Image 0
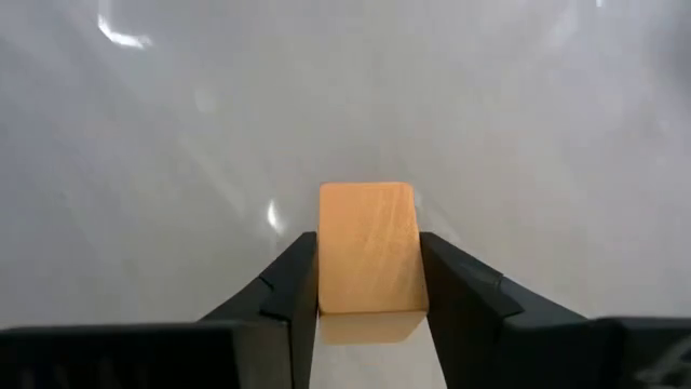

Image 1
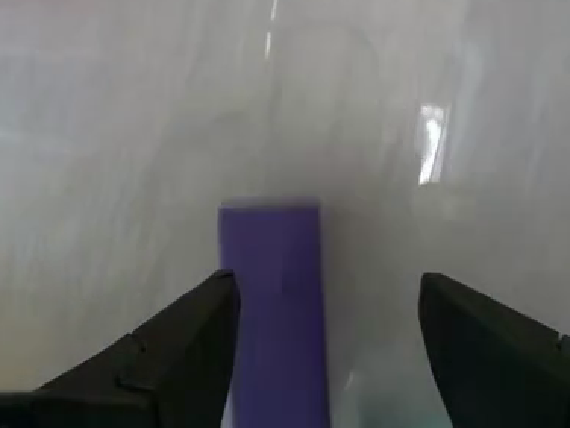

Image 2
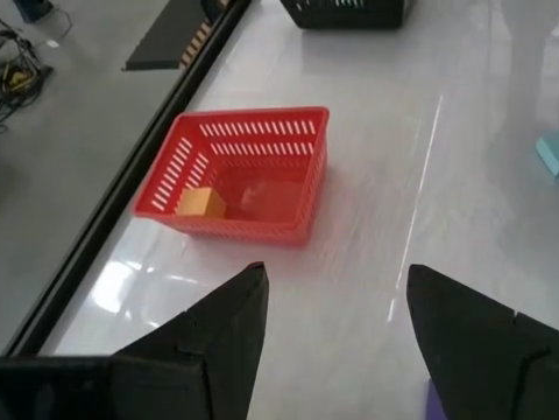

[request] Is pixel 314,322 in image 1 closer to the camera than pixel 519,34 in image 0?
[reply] Yes.
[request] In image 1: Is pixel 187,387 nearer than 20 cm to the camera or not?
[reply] Yes.
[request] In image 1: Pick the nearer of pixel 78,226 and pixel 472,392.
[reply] Pixel 472,392.
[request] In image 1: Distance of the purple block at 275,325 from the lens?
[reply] Approx. 11.6 cm.
